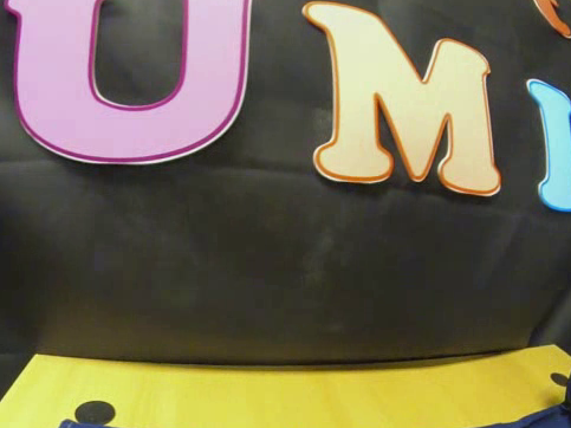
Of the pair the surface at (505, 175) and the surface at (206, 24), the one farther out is the surface at (505, 175).
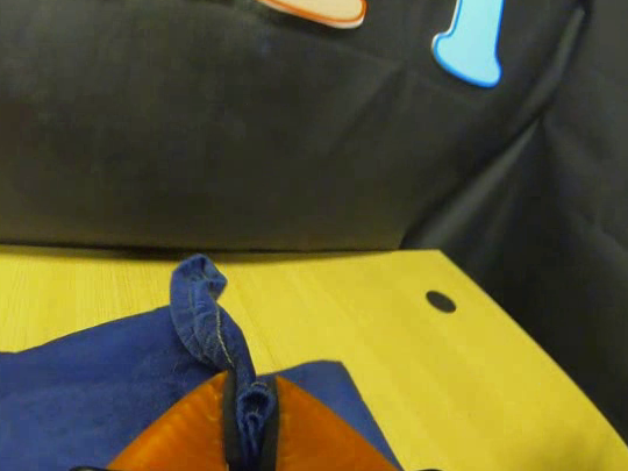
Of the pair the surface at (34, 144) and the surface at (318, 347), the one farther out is the surface at (318, 347).
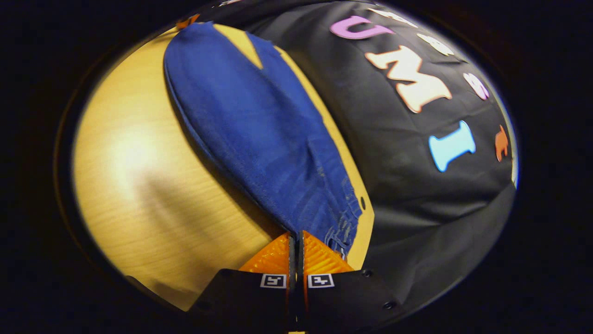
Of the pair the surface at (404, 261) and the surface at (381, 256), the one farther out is the surface at (381, 256).
